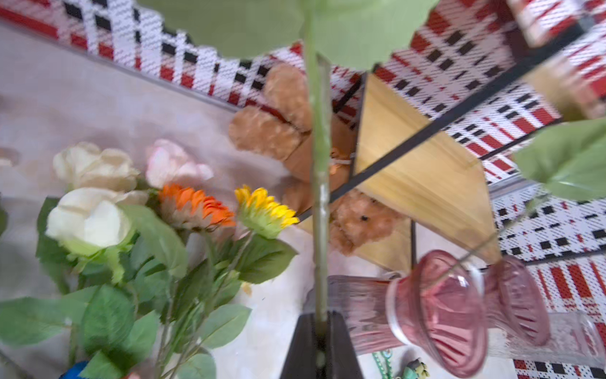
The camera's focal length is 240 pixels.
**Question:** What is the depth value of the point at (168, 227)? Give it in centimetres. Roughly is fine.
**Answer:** 26 cm or so.

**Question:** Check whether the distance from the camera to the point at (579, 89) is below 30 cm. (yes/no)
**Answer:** yes

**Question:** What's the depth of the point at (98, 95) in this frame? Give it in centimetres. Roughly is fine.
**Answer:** It's 35 cm away.

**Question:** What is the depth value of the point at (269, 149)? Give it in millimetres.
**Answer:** Estimated at 366 mm.

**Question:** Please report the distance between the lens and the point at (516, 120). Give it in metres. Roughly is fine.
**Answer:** 0.49 m.

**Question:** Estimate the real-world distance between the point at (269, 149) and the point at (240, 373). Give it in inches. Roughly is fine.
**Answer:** They're about 11 in apart.

